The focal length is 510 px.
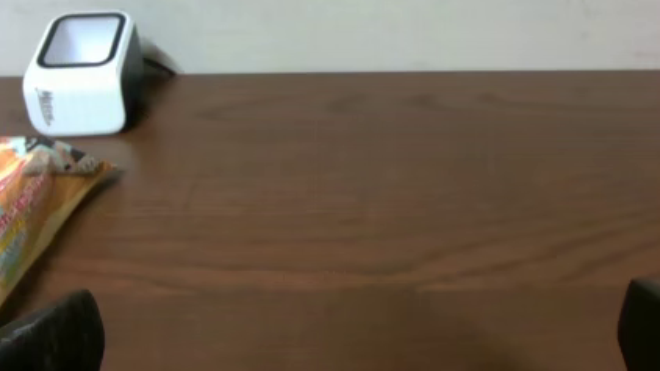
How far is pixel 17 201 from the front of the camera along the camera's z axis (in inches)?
13.10

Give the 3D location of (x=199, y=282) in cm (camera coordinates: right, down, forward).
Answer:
(-8.3, 6.2, 33.4)

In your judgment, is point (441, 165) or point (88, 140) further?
point (88, 140)

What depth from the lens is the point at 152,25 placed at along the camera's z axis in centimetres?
58.3

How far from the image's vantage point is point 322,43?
0.590 meters

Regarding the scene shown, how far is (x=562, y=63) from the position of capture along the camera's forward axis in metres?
0.597

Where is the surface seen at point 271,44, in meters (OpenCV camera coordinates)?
(-0.069, -0.167, 0.593)

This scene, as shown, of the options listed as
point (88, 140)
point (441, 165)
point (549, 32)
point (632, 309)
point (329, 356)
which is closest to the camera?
point (632, 309)

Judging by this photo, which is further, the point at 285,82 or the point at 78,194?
the point at 285,82

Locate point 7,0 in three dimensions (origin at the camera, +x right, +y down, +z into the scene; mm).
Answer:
(-364, -209, 570)

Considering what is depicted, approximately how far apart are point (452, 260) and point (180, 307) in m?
0.176

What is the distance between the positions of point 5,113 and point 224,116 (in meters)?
0.236

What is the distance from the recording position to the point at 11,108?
55.1 centimetres

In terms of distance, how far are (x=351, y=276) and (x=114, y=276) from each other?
0.154 metres

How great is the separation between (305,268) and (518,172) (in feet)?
0.672

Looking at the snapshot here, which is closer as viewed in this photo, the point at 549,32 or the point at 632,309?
the point at 632,309

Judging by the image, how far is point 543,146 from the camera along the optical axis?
1.495ft

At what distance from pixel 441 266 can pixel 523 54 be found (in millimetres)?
366

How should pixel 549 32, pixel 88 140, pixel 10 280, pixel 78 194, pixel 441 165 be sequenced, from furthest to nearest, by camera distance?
pixel 549 32
pixel 88 140
pixel 441 165
pixel 78 194
pixel 10 280

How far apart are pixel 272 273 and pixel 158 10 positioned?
0.381m

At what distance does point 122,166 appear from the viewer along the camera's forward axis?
0.451m

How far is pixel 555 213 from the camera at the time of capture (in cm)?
37.8

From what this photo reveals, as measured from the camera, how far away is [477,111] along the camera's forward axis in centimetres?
51.4
